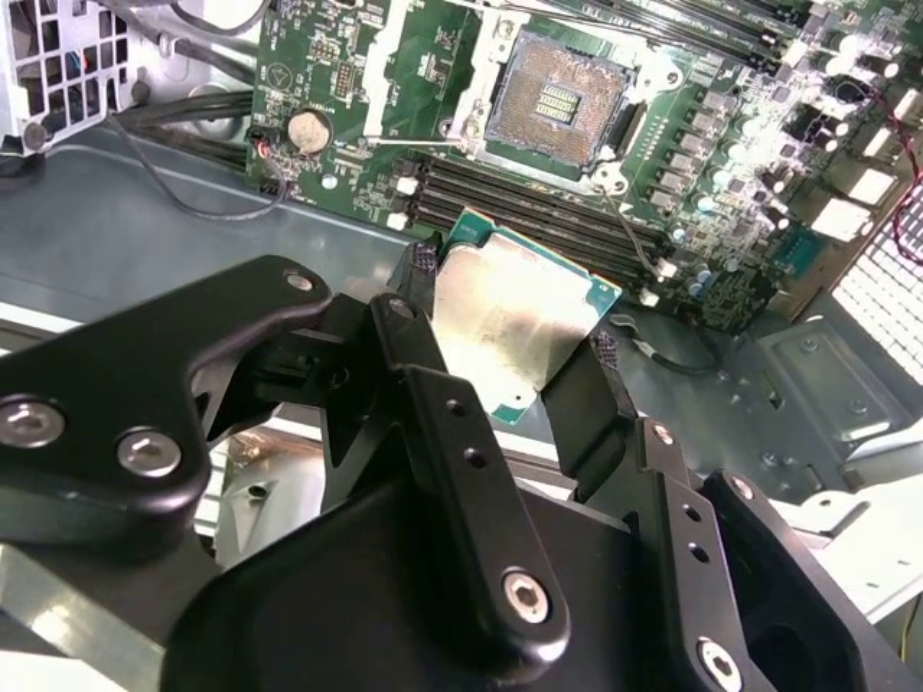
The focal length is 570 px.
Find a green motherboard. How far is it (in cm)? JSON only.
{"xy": [716, 137], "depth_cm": 28.5}
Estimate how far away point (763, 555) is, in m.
0.10
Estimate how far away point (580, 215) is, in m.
0.31
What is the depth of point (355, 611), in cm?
6.2
